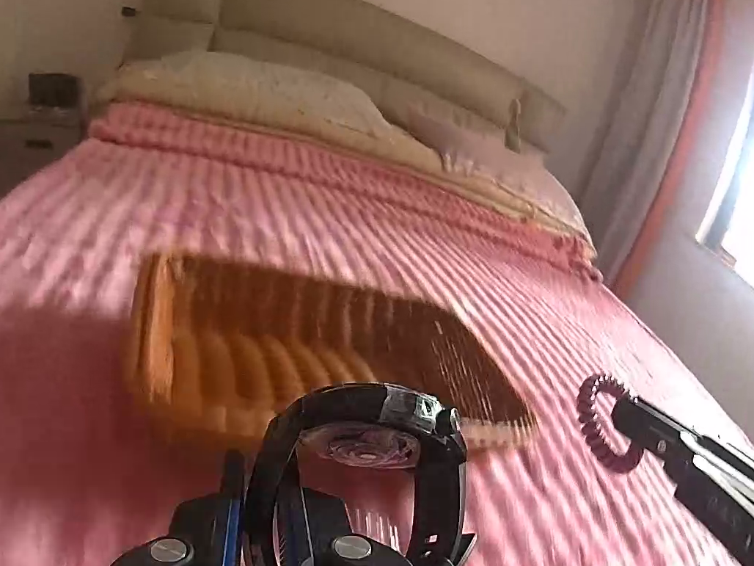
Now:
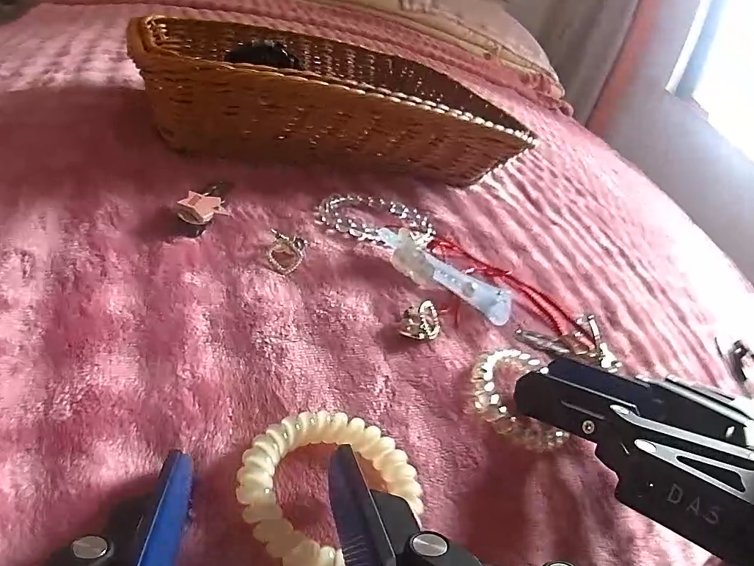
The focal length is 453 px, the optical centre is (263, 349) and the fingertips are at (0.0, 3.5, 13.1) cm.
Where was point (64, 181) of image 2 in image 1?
[61, 481]
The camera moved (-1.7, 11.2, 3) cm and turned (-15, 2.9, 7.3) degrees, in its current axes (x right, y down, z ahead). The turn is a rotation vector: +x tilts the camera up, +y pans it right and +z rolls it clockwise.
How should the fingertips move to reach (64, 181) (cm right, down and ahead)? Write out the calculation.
Same point in image 1: (61, 481)
Lens distortion: too large to triangulate
Estimated depth ≈ 20.1 cm
Right of the camera ≈ -10.0 cm
Down from the camera ≈ -8.5 cm
Offset = (right, down, depth) - fingertips = (-10.0, -8.5, 20.1) - (0.0, 3.5, 13.1) = (-10.0, -12.0, 7.0) cm
Is that point where the fingertips would close? no
